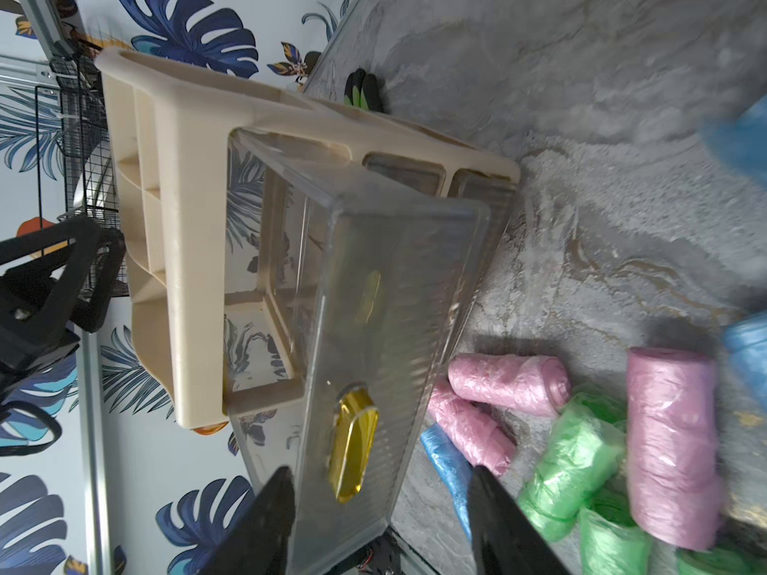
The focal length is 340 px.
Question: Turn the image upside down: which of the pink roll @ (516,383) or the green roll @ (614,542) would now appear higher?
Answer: the green roll

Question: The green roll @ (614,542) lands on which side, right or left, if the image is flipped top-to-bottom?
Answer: right

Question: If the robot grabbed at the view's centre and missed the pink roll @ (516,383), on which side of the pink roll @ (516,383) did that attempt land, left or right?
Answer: left

